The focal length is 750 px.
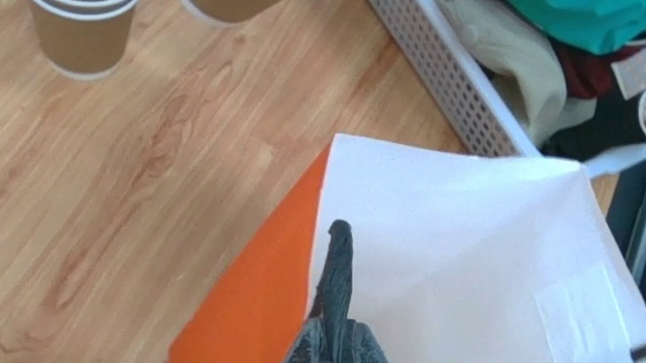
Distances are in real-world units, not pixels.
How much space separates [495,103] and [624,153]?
112 millimetres

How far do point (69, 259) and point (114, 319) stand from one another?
2.19 inches

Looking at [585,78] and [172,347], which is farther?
[585,78]

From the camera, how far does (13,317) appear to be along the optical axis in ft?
1.667

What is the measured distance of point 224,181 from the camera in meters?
0.604

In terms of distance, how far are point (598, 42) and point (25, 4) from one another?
45.9 cm

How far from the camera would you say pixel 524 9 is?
0.570 meters

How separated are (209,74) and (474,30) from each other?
22.6cm

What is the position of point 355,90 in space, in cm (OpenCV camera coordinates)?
(3.0, -8.1, 68.3)

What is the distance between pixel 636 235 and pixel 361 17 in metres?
0.331

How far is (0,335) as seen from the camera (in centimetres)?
50.0

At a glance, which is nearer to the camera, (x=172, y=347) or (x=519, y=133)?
(x=172, y=347)

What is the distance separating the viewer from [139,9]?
0.665 meters

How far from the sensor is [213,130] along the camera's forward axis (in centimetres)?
62.5

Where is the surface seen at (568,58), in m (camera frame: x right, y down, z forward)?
(0.208, -0.103, 0.639)

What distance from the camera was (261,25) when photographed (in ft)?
2.270

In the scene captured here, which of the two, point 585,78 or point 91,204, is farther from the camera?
point 585,78

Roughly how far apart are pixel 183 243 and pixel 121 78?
15.4 cm

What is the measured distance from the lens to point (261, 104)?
0.649 meters

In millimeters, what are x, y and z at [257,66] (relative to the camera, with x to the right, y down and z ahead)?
(-57, -99, 668)

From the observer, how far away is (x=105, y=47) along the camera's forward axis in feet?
1.900

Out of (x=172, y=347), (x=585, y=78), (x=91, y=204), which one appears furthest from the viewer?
(x=585, y=78)

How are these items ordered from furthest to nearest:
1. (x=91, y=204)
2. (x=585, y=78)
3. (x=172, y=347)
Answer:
(x=585, y=78), (x=91, y=204), (x=172, y=347)
